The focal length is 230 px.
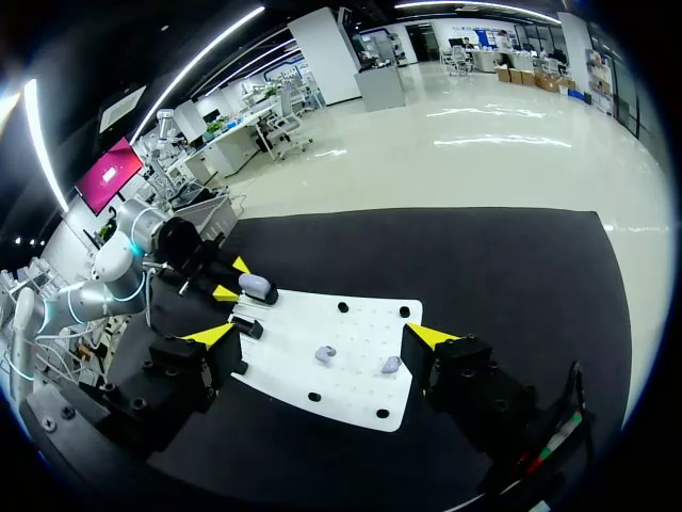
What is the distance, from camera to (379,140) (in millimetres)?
2432

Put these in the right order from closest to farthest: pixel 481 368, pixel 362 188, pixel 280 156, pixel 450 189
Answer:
pixel 481 368
pixel 450 189
pixel 362 188
pixel 280 156

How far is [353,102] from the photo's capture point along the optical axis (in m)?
4.31

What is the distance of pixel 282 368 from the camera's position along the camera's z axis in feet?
0.85

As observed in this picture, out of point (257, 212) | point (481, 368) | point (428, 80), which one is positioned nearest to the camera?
point (481, 368)

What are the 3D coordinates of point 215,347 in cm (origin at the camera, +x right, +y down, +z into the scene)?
(-4.6, 4.0, 7.8)

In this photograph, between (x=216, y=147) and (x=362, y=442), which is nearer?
(x=362, y=442)

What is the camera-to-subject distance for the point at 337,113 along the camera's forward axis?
13.126 feet

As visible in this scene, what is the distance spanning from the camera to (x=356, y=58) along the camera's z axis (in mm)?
3786

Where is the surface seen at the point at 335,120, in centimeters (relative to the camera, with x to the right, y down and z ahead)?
(12.4, -239.0, 369.0)

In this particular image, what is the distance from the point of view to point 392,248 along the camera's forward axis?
334 millimetres

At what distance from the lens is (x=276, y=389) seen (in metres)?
0.24

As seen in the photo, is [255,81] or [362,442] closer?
[362,442]

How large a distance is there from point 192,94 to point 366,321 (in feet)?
23.72

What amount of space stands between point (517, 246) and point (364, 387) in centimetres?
28.4

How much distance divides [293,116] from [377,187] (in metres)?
2.02

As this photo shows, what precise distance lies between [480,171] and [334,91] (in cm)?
437.4

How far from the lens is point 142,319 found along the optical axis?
18.33 inches

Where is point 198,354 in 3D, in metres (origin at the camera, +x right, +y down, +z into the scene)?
(-0.046, 0.037, 0.064)

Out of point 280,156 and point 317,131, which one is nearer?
point 280,156

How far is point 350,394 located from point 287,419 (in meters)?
0.09

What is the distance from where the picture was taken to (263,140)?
3.14 meters

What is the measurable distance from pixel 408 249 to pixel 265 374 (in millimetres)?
270
